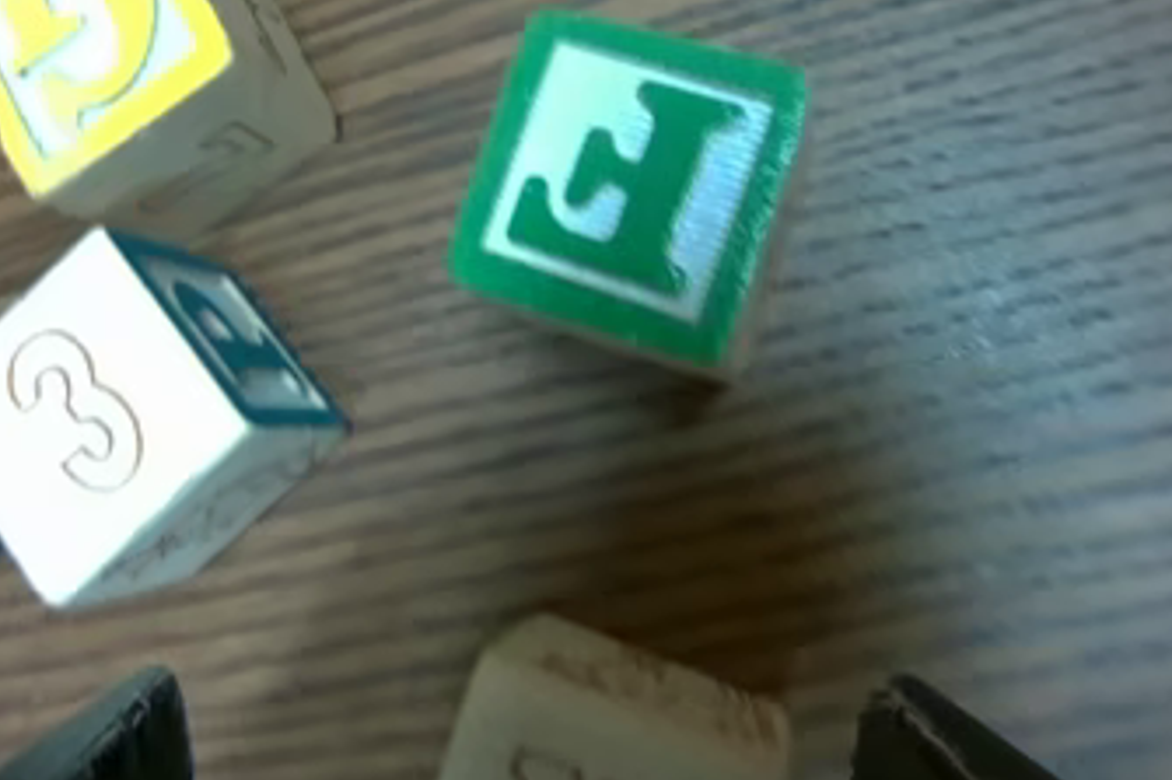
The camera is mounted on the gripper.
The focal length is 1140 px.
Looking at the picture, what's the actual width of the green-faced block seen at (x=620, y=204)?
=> roughly 3.0 cm
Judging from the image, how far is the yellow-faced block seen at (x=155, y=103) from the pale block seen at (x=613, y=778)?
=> roughly 8.5 cm
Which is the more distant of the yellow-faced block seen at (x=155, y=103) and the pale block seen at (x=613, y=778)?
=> the yellow-faced block
